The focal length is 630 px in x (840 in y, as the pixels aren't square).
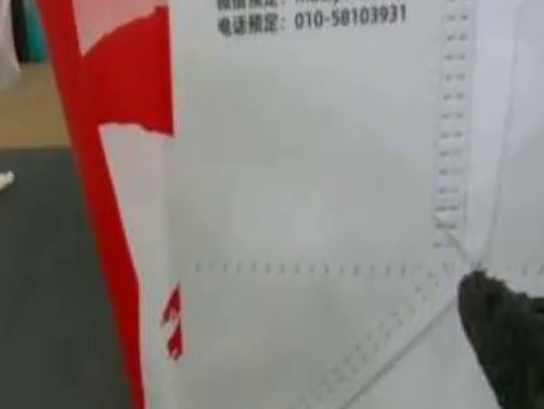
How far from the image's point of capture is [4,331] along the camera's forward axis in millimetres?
354

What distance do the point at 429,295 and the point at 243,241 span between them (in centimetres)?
6.5

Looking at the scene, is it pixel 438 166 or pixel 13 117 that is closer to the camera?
pixel 438 166

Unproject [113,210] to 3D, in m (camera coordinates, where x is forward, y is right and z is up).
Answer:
(0.239, -0.062, -0.001)

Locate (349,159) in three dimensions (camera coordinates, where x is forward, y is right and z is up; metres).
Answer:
(0.215, 0.023, 0.010)

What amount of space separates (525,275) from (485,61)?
0.057 m

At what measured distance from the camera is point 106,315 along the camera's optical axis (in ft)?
1.219

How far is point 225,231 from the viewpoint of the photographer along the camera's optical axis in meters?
0.220

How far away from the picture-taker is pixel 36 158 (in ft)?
1.814

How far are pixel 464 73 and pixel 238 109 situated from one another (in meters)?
0.069

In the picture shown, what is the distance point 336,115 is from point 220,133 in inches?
1.46

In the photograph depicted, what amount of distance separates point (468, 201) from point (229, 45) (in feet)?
0.283

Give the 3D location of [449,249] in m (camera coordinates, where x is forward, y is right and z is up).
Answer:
(0.225, 0.057, -0.012)

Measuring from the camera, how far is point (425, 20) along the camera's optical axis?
0.680 ft

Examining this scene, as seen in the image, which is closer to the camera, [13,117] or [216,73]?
[216,73]

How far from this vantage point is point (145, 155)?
219 mm

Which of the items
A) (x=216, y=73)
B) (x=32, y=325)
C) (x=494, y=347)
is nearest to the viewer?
(x=494, y=347)

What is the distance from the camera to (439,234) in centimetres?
22.3

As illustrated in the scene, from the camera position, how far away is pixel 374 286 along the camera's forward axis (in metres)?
0.226

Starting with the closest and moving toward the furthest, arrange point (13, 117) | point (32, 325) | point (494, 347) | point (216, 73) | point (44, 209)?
1. point (494, 347)
2. point (216, 73)
3. point (32, 325)
4. point (44, 209)
5. point (13, 117)

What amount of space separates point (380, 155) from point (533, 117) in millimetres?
46

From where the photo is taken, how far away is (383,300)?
0.228 meters

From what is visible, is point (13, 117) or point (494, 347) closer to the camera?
point (494, 347)
